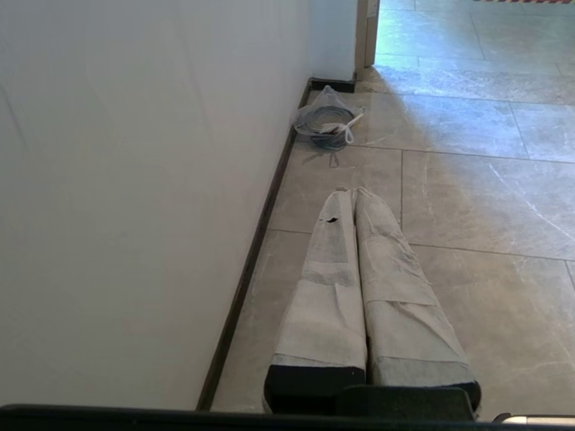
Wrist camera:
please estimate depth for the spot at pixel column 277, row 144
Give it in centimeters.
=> It's 114.6 cm away.
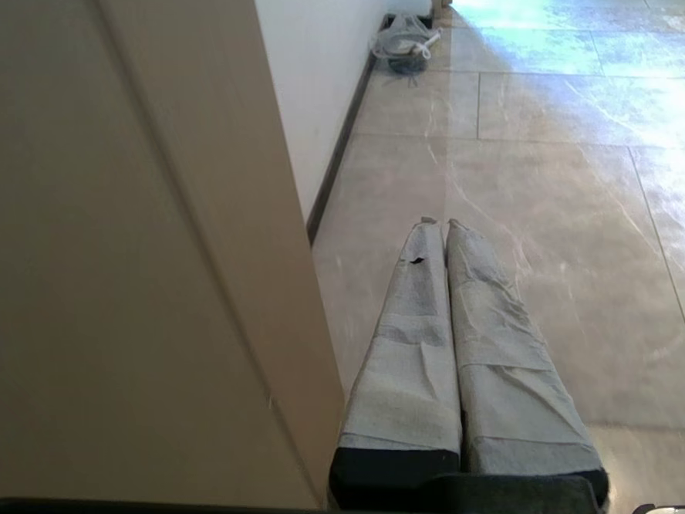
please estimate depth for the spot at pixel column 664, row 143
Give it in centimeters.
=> It's 129.3 cm away.
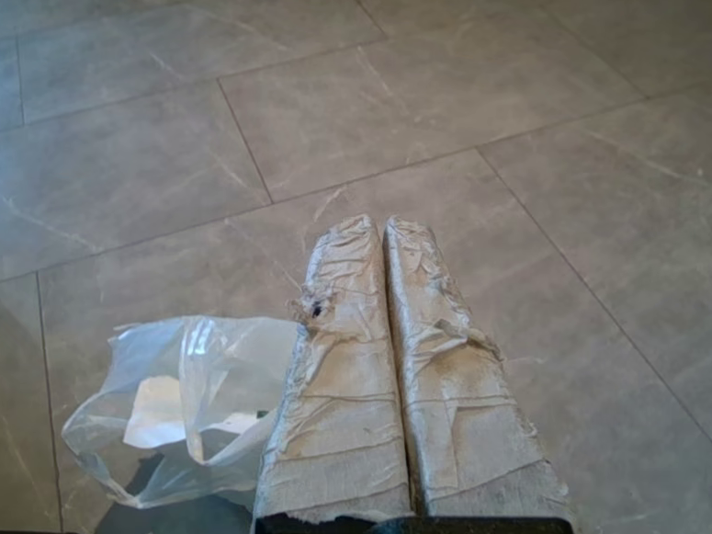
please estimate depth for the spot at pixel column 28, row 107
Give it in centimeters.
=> It's 123.1 cm away.
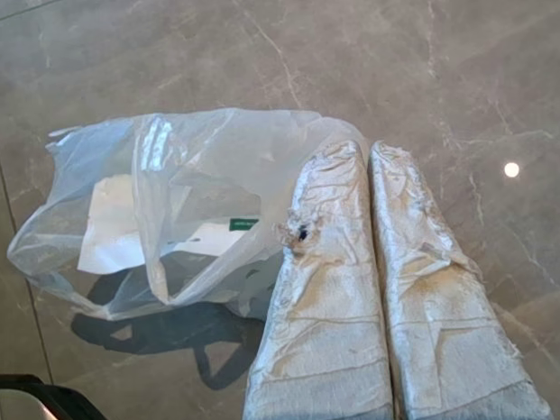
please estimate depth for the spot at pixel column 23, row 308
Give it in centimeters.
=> It's 72.6 cm away.
